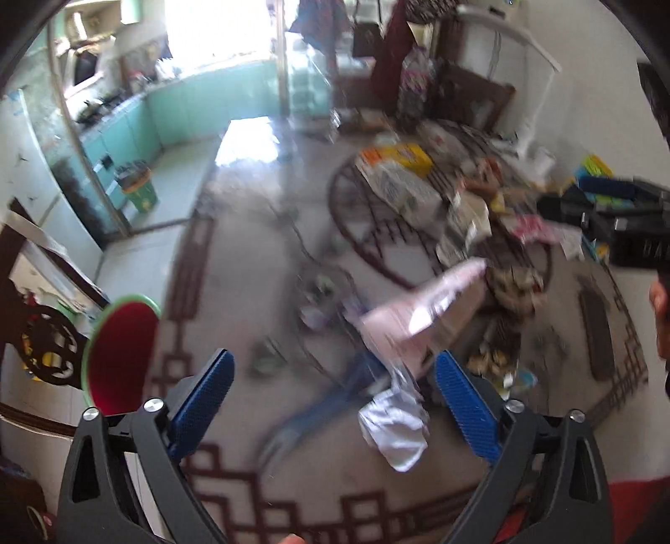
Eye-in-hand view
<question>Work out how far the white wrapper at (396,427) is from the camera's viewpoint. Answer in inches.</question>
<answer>7.2in</answer>
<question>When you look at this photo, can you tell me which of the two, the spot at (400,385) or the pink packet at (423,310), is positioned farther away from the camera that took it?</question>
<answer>the pink packet at (423,310)</answer>
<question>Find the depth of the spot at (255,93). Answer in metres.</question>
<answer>1.900m</answer>
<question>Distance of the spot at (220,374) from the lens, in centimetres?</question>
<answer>9.2cm</answer>
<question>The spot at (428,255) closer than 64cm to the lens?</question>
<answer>yes</answer>
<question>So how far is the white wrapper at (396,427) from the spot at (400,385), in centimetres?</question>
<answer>3.9cm</answer>
